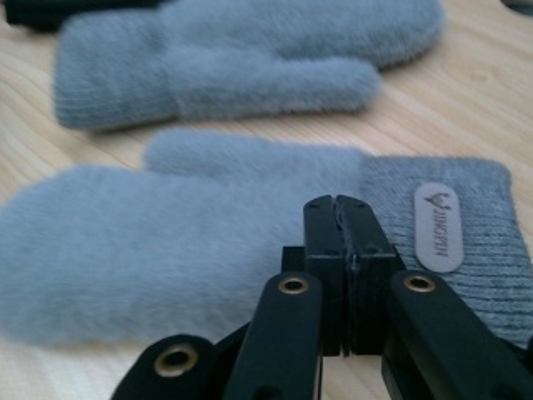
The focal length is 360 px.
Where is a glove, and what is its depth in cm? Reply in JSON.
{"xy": [192, 60], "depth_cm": 19.2}
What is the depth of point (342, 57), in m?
0.202
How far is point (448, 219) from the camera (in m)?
0.129
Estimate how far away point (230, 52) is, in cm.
19.5
